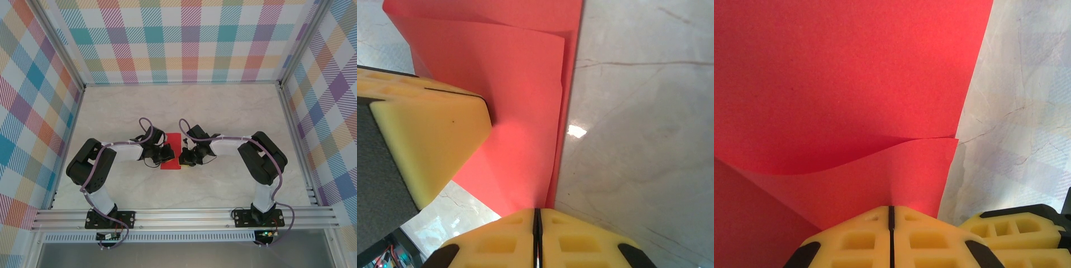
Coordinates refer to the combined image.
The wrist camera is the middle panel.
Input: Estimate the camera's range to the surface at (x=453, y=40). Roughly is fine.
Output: It's about 9cm away.
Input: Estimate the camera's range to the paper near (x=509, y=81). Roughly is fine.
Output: It's about 8cm away.
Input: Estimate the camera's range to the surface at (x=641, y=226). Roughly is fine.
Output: It's about 7cm away.
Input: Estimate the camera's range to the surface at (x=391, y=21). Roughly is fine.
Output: It's about 12cm away.
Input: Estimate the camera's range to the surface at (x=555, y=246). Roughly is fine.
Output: It's about 6cm away.
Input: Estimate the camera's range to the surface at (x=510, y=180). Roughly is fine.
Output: It's about 10cm away.
